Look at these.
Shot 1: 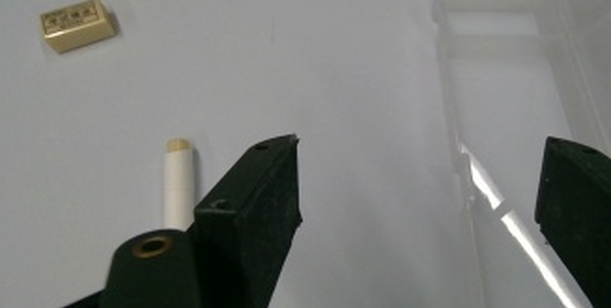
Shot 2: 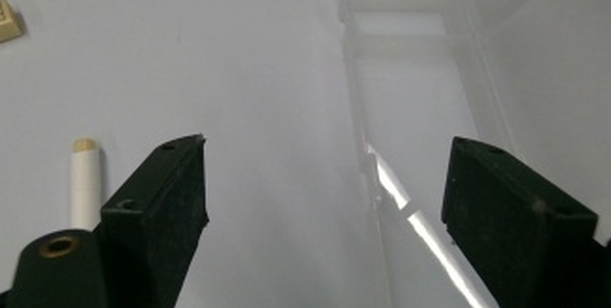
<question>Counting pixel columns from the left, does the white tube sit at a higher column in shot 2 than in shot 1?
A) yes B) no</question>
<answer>B) no</answer>
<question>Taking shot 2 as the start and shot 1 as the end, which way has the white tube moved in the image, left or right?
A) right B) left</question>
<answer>A) right</answer>
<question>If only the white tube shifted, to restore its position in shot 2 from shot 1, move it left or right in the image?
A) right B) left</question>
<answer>B) left</answer>
